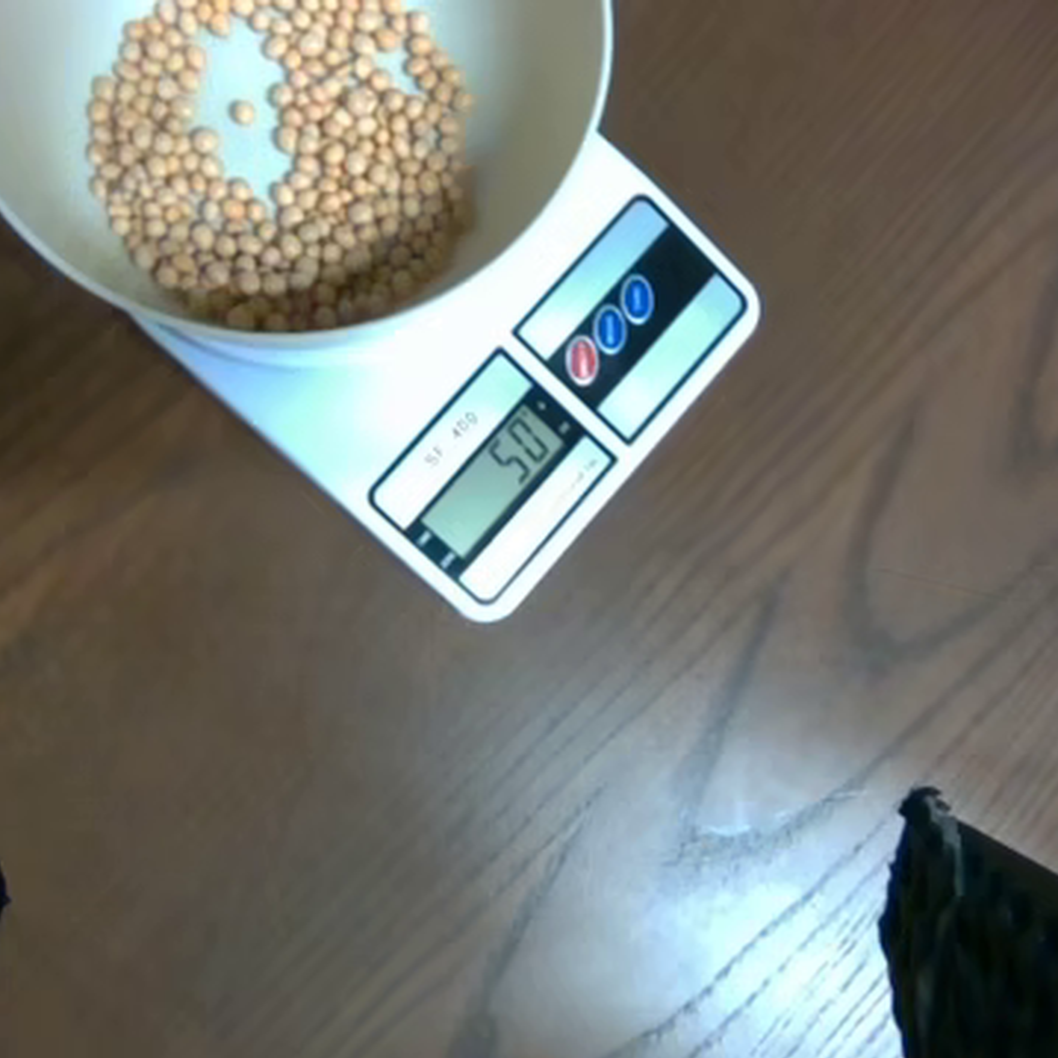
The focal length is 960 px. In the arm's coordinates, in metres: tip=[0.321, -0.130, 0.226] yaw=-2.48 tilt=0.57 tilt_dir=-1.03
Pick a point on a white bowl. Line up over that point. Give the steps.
White bowl: pixel (19, 48)
Where the gripper would land: (389, 705)
Offset right in the picture ≈ -0.102 m
Offset up in the picture ≈ 0.177 m
Picture right, in the arm's axes = (cos(yaw), sin(yaw)) = (cos(-2.48), sin(-2.48)) = (-0.789, -0.614)
Picture up, in the arm's axes = (-sin(yaw), cos(yaw)) = (0.614, -0.789)
Move = offset right * picture right + offset up * picture up = -0.102 * (-0.789, -0.614) + 0.177 * (0.614, -0.789) = (0.189, -0.077) m
Goal = tip + move = (0.321, -0.130) + (0.189, -0.077) = (0.510, -0.207) m
Length of the move = sqrt(0.189^2 + (-0.077)^2) = 0.204 m
Lined up to begin with (within 0.02 m)? 0.204 >= 0.02, so no
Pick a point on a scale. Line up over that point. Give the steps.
Scale: pixel (478, 437)
Where the gripper would land: (389, 705)
Offset right in the picture ≈ 0.027 m
Offset up in the picture ≈ 0.089 m
Picture right, in the arm's axes = (cos(yaw), sin(yaw)) = (cos(-2.48), sin(-2.48)) = (-0.789, -0.614)
Picture up, in the arm's axes = (-sin(yaw), cos(yaw)) = (0.614, -0.789)
Move = offset right * picture right + offset up * picture up = 0.027 * (-0.789, -0.614) + 0.089 * (0.614, -0.789) = (0.033, -0.087) m
Goal = tip + move = (0.321, -0.130) + (0.033, -0.087) = (0.354, -0.217) m
Length of the move = sqrt(0.033^2 + (-0.087)^2) = 0.093 m
Lined up to begin with (within 0.02 m)? 0.093 >= 0.02, so no
